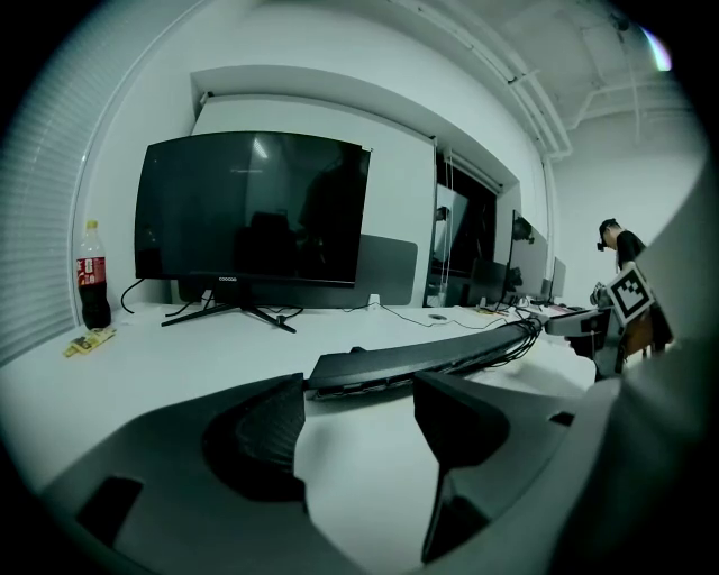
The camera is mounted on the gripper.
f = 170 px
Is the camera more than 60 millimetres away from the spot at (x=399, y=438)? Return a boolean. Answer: True
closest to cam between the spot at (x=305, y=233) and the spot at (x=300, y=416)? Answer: The spot at (x=300, y=416).
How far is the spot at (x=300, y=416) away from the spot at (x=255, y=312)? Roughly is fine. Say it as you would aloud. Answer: Three hundred ninety-two millimetres.
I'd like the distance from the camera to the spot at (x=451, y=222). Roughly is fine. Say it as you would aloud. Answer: One thousand forty-nine millimetres.
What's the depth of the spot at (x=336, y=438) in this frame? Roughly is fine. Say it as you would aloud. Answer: One hundred thirty-one millimetres.
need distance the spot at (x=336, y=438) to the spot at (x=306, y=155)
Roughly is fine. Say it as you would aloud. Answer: Four hundred ninety-nine millimetres.
